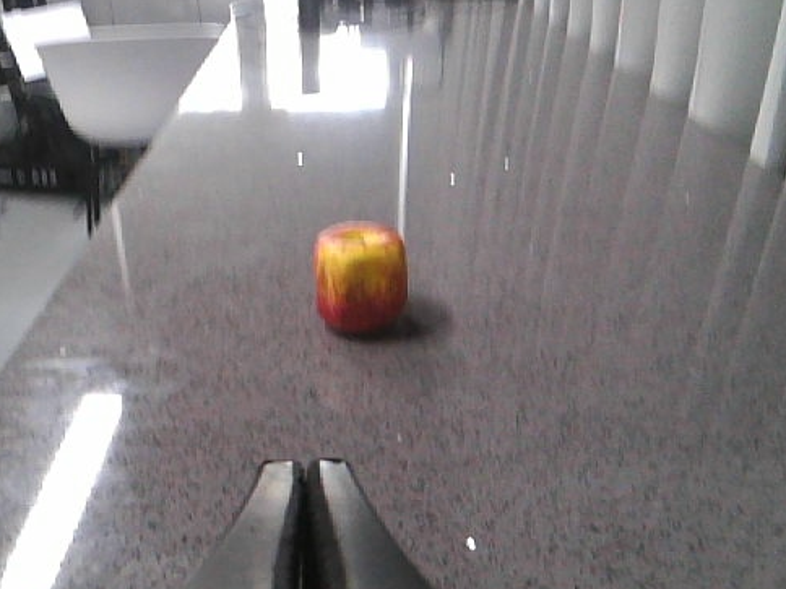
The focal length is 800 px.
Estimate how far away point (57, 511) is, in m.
0.40
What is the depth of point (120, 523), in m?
0.40
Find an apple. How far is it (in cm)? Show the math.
Position in the image: (359, 255)
Opposite edges: (360, 221), (360, 333)
Size in the image = 333 − 221 = 112 px
Physical size ≈ 7.7 cm
Depth = focal length × physical size ÷ size in the image = 800 × 7.7 ÷ 112 = 55.0 cm
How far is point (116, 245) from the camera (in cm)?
69.4
